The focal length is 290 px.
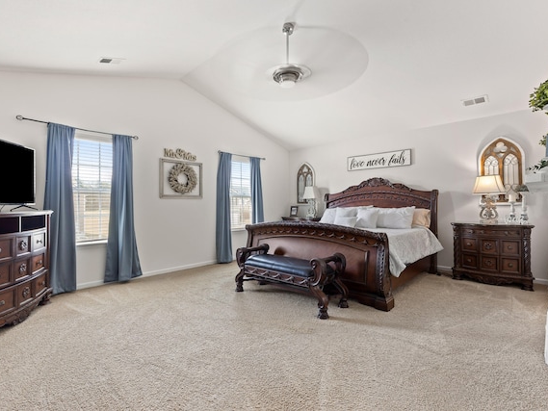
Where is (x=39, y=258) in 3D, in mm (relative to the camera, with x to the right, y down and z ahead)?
(-2497, 562, 3042)

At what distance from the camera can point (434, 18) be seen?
3029 mm

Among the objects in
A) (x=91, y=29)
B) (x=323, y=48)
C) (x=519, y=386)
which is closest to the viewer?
(x=519, y=386)

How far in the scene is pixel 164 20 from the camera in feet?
9.51

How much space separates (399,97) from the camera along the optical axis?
4.40m

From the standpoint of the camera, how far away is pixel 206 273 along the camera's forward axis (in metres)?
4.64

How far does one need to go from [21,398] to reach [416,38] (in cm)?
455

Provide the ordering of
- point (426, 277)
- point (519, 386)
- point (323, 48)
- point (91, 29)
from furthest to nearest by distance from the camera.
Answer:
1. point (426, 277)
2. point (323, 48)
3. point (91, 29)
4. point (519, 386)

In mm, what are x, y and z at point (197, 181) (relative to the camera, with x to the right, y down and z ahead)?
(-1355, -427, 5158)

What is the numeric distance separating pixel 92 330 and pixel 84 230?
191 cm

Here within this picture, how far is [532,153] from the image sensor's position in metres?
4.15

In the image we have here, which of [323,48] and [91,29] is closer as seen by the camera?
[91,29]

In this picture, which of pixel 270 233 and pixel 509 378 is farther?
pixel 270 233

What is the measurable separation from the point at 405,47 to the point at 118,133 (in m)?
3.97

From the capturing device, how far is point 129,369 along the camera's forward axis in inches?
76.7

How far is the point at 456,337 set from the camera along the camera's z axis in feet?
7.99

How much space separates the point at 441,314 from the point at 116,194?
14.0ft

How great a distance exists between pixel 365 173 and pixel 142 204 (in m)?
4.04

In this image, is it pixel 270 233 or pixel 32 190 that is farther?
pixel 270 233

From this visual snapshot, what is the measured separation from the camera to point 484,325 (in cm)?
267

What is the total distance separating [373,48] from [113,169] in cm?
380

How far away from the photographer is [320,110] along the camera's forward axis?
5053 millimetres

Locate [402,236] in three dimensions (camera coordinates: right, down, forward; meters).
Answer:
(1.57, 0.38, 3.64)
